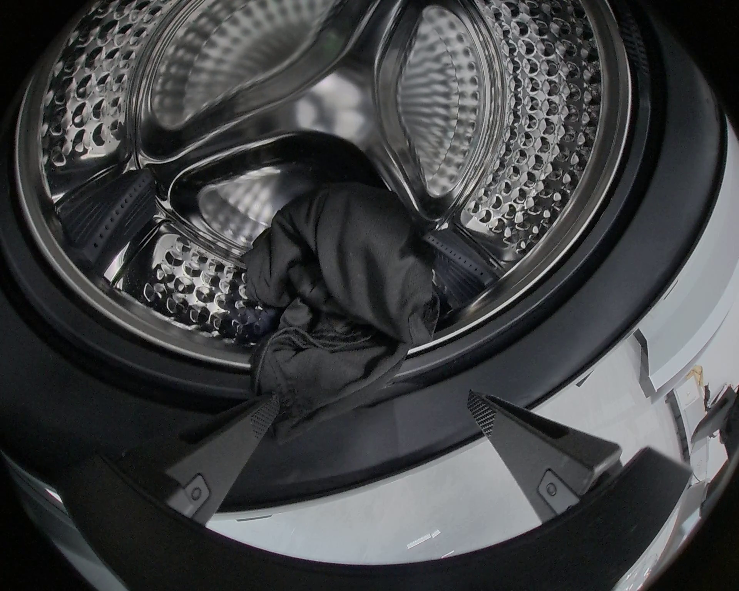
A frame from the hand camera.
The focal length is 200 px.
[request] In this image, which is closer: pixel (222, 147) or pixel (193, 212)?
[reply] Pixel (222, 147)
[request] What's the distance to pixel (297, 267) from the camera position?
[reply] Approximately 17.1 centimeters
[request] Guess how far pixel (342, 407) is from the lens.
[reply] Approximately 11.4 centimeters
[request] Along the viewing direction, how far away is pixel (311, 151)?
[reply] Approximately 19.0 centimeters
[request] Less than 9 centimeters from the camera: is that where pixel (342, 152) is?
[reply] No
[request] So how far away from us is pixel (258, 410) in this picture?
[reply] Approximately 7.7 centimeters
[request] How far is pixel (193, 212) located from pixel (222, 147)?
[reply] Approximately 9.9 centimeters
